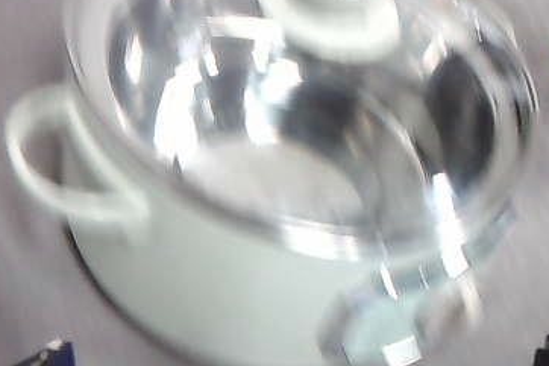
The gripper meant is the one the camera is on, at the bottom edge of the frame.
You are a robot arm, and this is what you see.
Input: Going 0.16 metres along the direction the fingers point: short of the lid still?
Output: Yes
Input: Is the gripper lined up with the lid to within 0.013 metres?
Output: No
